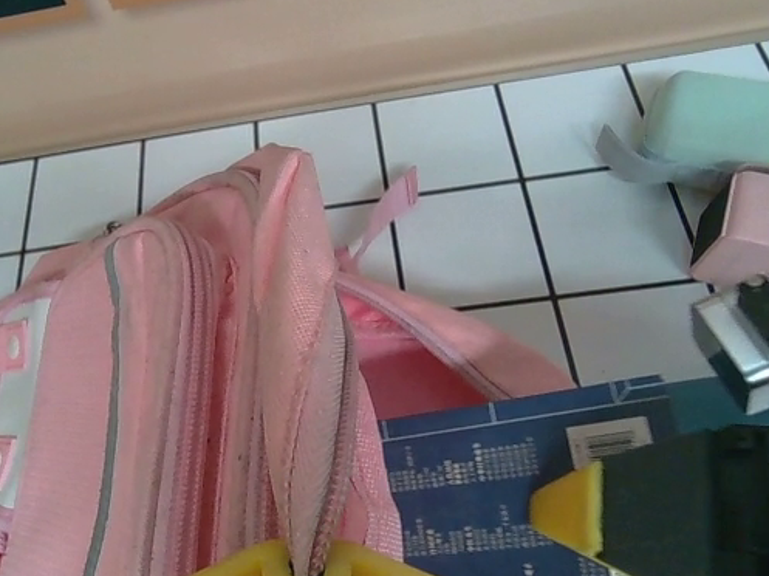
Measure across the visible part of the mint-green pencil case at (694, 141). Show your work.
Real size ≈ 7.7 cm
Opposite edges: (691, 184), (699, 73)
Size in the image = sqrt((699 - 691)^2 + (184 - 73)^2) = 111 px
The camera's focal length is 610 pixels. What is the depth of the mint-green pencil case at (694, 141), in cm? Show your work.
Distance = focal length * real size / size in the image = 610 * 7.7 / 111 = 42.3 cm
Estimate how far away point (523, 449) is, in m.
0.257
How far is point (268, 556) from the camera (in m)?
0.084
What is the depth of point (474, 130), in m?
0.482
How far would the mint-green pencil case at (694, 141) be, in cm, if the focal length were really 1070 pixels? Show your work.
Distance = focal length * real size / size in the image = 1070 * 7.7 / 111 = 74.2 cm
